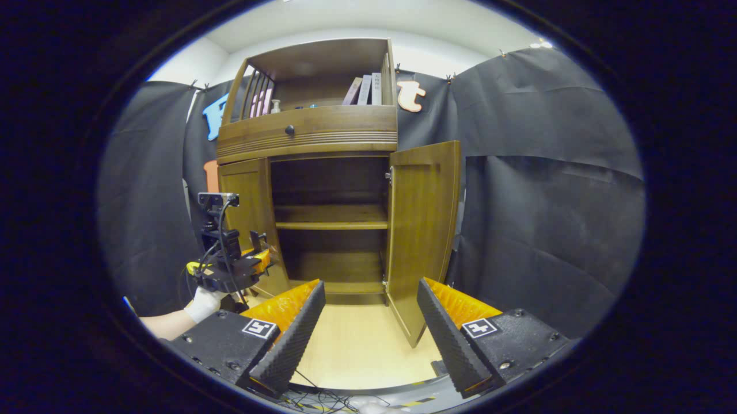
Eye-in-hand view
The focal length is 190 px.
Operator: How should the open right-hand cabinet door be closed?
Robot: Push its free edge gently, swinging it on its hinges.
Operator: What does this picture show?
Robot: A wide-angle view from a gripper shows a wooden cabinet with its lower doors open, while a gloved hand holds another gripper device on the left.
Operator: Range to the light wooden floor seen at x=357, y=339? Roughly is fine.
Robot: 45 cm
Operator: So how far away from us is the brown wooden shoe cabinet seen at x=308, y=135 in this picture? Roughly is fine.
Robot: 42 cm
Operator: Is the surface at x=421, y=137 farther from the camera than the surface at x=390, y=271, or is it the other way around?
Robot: The surface at x=421, y=137
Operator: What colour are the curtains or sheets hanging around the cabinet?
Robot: They are black.
